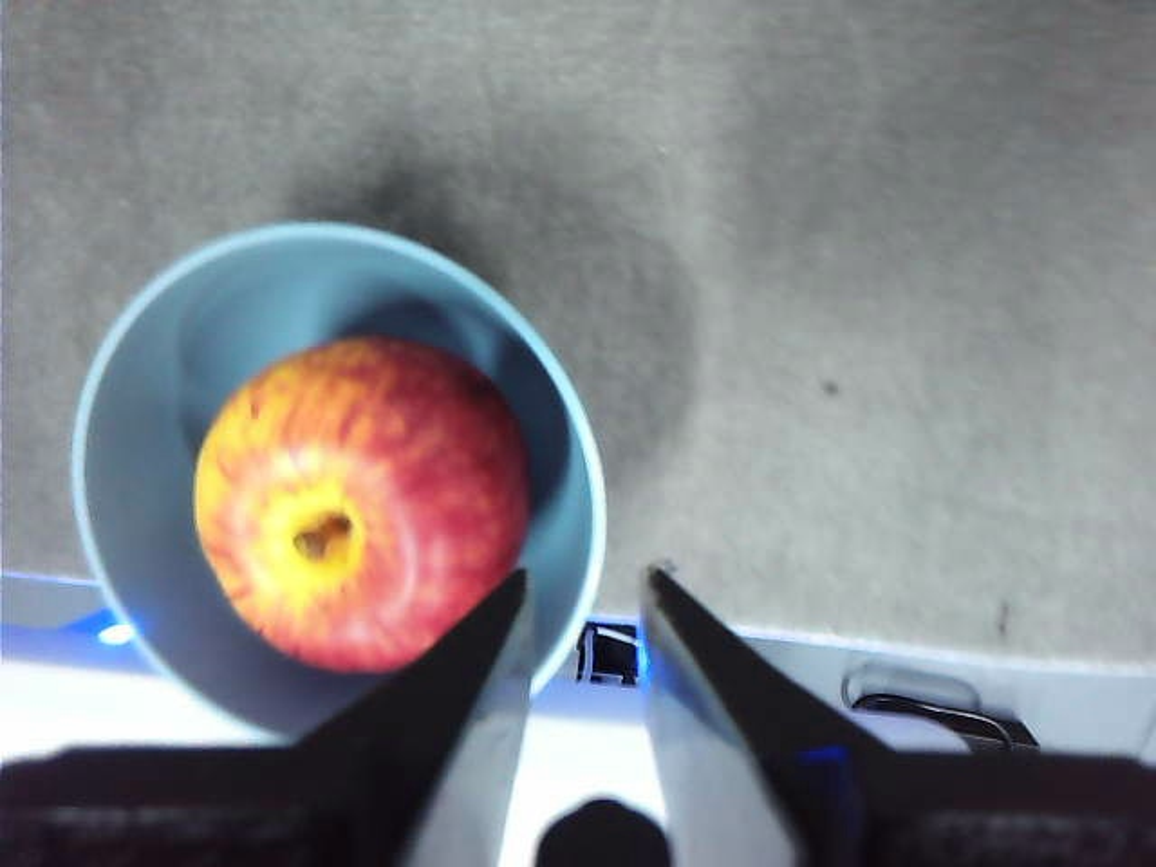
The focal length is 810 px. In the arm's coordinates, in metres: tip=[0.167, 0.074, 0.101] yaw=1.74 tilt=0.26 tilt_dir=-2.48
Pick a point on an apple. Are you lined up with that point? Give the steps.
Apple: at (363, 483)
Where the gripper would land: (615, 522)
Gap right in the image ≈ -0.050 m
Gap up in the image ≈ 0.010 m
Image right, in the arm's axes = (cos(yaw), sin(yaw)) = (cos(1.74), sin(1.74)) = (-0.168, 0.986)
Image up, in the arm's axes = (-sin(yaw), cos(yaw)) = (-0.986, -0.168)
Move = gap right · image right + gap up · image up = -0.050 · (-0.168, 0.986) + 0.010 · (-0.986, -0.168) = (-0.001, -0.051) m
New position = tip + move = (0.167, 0.074) + (-0.001, -0.051) = (0.166, 0.023) m
Distance to move = √((-0.001)² + (-0.051)²) = 0.051 m
Lined up (within 0.02 m)? 0.051 ≥ 0.02, so no
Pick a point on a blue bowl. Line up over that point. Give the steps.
Blue bowl: at (266, 293)
Where the gripper would land: (615, 522)
Gap right in the image ≈ -0.087 m
Gap up in the image ≈ 0.047 m
Image right, in the arm's axes = (cos(yaw), sin(yaw)) = (cos(1.74), sin(1.74)) = (-0.168, 0.986)
Image up, in the arm's axes = (-sin(yaw), cos(yaw)) = (-0.986, -0.168)
Move = gap right · image right + gap up · image up = -0.087 · (-0.168, 0.986) + 0.047 · (-0.986, -0.168) = (-0.032, -0.094) m
New position = tip + move = (0.167, 0.074) + (-0.032, -0.094) = (0.135, -0.020) m
Distance to move = √((-0.032)² + (-0.094)²) = 0.099 m
Lined up before moving (within 0.02 m)? 0.099 ≥ 0.02, so no
